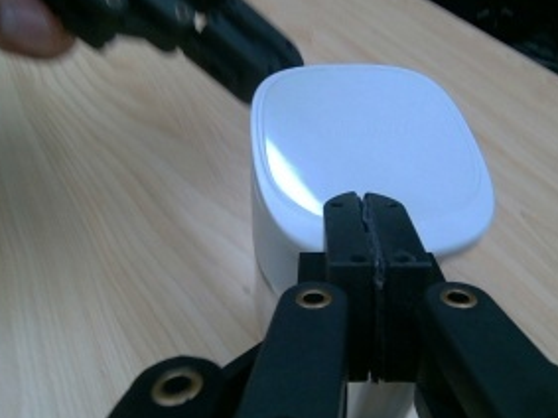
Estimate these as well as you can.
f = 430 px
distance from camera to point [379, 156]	0.13 meters
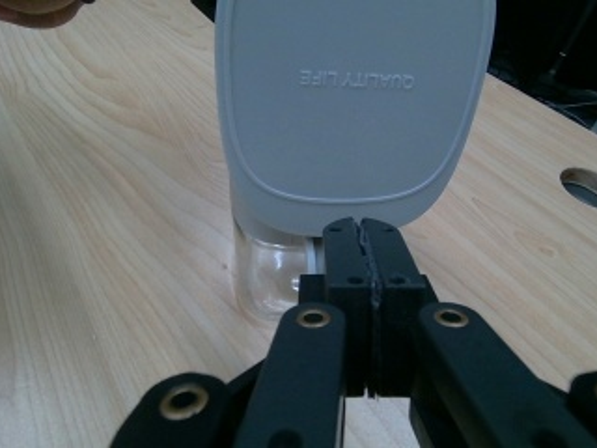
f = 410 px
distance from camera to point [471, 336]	0.06 meters
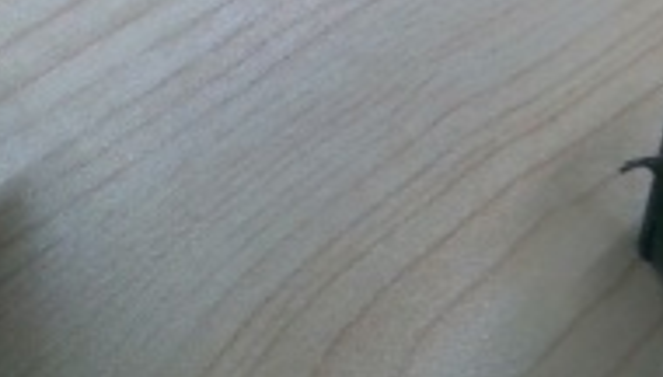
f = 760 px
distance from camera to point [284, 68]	0.11 meters
